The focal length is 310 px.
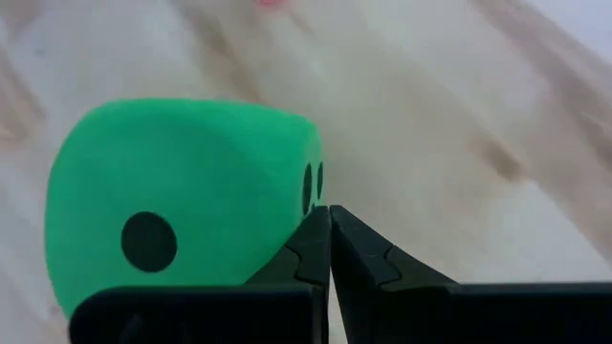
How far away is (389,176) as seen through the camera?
15.1 cm

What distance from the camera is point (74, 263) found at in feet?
0.32

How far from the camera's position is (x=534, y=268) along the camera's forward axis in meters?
0.14

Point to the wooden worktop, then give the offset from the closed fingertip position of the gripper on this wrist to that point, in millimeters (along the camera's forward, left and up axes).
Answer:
(459, 125), offset (35, -62, 39)

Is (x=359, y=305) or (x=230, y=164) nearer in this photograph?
(x=359, y=305)

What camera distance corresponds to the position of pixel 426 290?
0.04 metres

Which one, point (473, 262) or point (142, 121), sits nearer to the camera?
point (142, 121)

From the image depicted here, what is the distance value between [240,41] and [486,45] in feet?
0.39

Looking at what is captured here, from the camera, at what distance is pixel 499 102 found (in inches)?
5.57

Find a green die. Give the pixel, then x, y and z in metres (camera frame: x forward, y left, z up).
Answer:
[183,204], at (0.099, 0.039, -0.011)

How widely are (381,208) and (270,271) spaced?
99mm

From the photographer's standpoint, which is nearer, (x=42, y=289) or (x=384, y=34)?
(x=384, y=34)

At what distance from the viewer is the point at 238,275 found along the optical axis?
96mm

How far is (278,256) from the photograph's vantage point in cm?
6.9

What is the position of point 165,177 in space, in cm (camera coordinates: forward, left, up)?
(9.9, 4.4, -0.3)

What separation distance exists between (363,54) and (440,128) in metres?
0.05

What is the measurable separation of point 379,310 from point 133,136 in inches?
3.37

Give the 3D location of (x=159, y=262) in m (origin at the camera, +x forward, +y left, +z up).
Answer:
(0.101, 0.047, -0.030)

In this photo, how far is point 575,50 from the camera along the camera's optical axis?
0.445 ft
